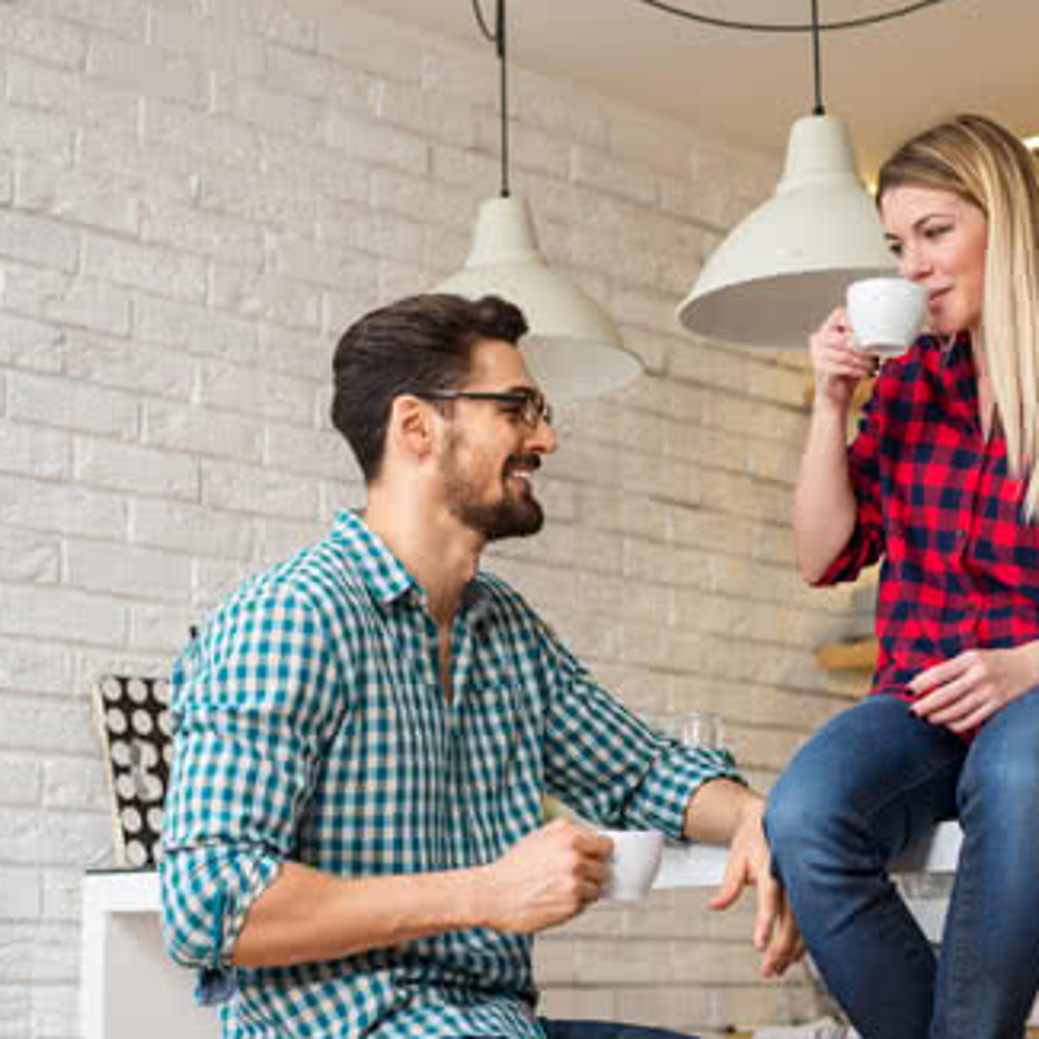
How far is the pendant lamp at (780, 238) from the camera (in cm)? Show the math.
Opposite edges: (840, 120), (702, 336)
Real size ≈ 30.3 cm
Size in pixels = √((840 − 702)² + (336 − 120)²) = 256 px
Focal length ≈ 2280 px
Distance = focal length × real size / size in pixels = 2280 × 30.3 / 256 = 269.9 cm
